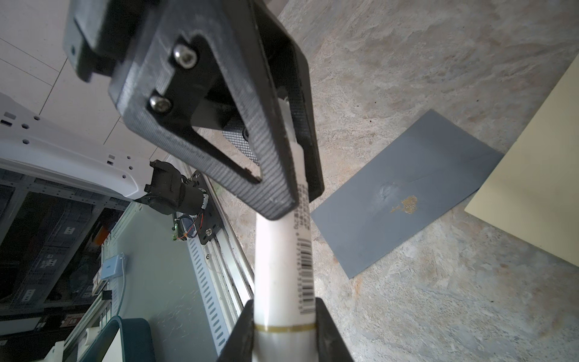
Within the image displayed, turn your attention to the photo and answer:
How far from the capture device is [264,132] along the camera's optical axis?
0.073m

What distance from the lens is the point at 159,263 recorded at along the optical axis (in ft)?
1.814

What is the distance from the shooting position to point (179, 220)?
19.94 inches

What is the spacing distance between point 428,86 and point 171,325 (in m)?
0.642

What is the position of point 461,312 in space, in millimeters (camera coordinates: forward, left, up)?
(213, -192, -115)

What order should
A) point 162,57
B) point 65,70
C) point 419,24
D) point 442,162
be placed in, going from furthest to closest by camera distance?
point 65,70 > point 419,24 > point 442,162 > point 162,57

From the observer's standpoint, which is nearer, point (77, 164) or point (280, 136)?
point (280, 136)

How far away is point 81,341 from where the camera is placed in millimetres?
675

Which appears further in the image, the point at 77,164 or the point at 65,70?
the point at 65,70

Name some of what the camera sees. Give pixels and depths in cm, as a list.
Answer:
- tube (282, 266): 7.6 cm

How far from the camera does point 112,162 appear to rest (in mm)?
331

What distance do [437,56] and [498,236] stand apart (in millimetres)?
244

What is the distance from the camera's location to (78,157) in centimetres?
29.3

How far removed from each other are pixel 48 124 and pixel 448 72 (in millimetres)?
556

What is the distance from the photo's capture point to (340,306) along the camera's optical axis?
280 millimetres

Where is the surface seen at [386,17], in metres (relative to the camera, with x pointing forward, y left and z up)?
(0.365, -0.193, 0.299)

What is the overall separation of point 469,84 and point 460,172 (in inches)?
4.54

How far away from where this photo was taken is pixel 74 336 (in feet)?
2.222
